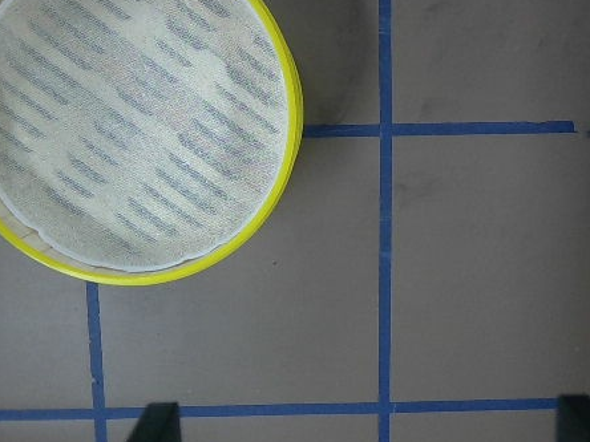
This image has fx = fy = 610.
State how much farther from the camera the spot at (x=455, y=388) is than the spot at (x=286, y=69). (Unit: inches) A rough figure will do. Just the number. 6
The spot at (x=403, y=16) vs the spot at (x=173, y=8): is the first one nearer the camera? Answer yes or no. No
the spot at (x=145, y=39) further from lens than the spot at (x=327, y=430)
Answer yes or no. No
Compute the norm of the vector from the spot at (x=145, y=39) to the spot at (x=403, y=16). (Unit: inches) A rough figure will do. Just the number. 8
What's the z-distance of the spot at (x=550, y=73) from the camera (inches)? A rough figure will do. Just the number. 19
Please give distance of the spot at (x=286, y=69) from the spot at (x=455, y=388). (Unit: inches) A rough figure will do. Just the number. 13
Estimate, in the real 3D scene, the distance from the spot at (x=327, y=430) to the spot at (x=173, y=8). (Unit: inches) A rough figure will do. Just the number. 15
